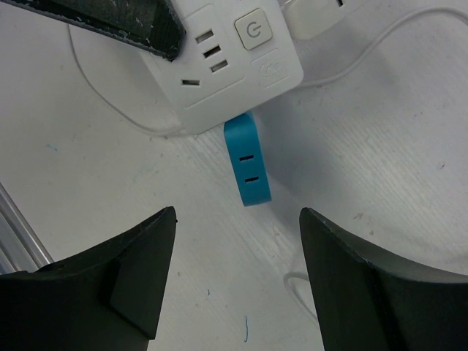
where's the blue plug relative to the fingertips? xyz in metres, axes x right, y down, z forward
[0.005, -0.025, -0.014]
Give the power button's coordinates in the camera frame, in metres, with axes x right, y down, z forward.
[0.005, -0.057, 0.109]
